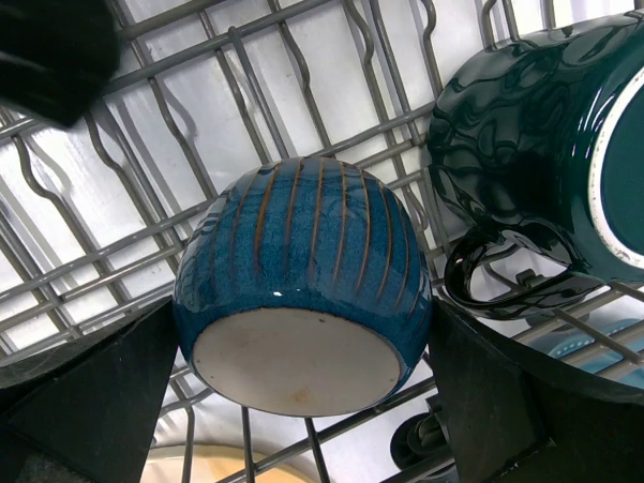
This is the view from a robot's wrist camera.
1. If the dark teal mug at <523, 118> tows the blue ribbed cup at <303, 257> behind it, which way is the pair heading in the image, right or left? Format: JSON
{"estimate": "right"}
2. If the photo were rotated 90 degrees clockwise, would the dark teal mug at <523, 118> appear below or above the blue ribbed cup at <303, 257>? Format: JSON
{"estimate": "below"}
